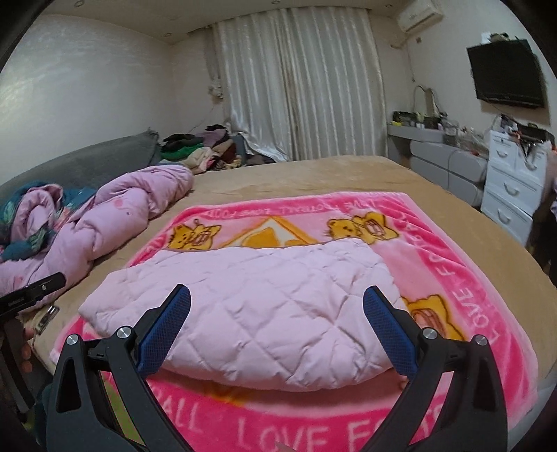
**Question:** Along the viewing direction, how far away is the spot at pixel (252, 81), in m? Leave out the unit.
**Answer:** 2.34

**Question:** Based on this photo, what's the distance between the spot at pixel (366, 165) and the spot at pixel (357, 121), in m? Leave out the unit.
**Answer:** 1.60

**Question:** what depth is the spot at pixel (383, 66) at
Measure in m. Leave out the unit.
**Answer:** 2.07

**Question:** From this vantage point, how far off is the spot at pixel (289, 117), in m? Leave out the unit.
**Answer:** 2.52

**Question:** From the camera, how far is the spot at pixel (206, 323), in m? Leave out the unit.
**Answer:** 0.26

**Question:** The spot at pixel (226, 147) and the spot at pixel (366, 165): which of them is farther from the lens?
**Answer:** spot at pixel (226, 147)

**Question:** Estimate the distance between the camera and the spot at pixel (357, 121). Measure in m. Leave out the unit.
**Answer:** 2.50

